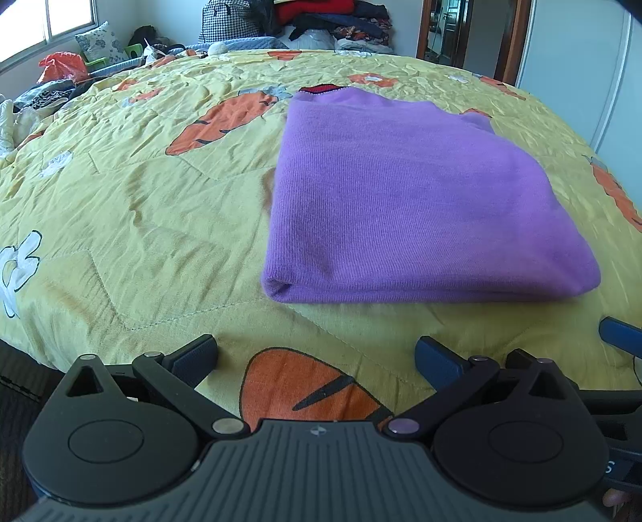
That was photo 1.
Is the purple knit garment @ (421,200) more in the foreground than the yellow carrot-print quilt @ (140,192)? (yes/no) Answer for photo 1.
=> yes
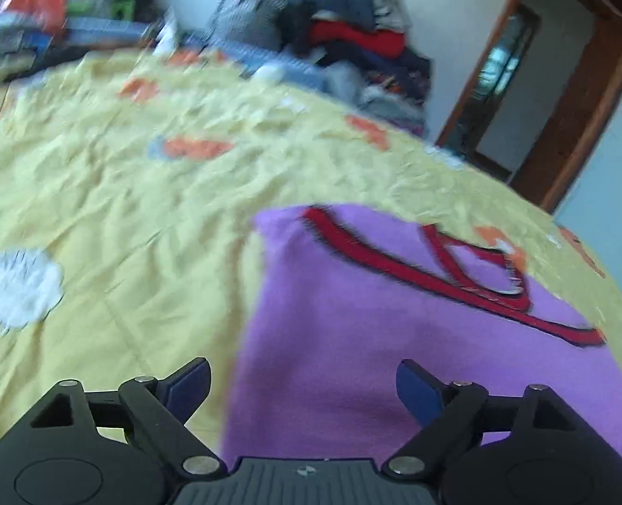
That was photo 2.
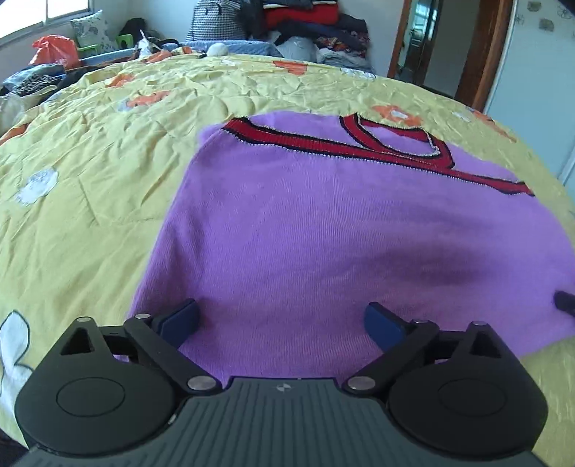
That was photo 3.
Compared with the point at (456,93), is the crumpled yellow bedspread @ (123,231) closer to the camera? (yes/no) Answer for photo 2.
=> yes
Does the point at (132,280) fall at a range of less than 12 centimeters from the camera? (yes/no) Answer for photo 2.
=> no
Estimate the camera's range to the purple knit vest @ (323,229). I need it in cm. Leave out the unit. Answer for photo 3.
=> 19.3
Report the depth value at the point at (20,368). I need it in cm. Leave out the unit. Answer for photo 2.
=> 13.0
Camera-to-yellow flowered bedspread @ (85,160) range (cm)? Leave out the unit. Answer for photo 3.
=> 24.7
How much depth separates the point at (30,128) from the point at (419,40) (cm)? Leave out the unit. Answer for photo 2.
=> 169.1
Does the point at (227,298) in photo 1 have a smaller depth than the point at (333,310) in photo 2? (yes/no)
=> yes
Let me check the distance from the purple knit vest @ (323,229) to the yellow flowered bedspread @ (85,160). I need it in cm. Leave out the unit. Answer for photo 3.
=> 28.0
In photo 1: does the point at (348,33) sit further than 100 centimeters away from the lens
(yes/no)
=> yes
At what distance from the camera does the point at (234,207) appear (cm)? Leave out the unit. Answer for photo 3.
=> 20.1
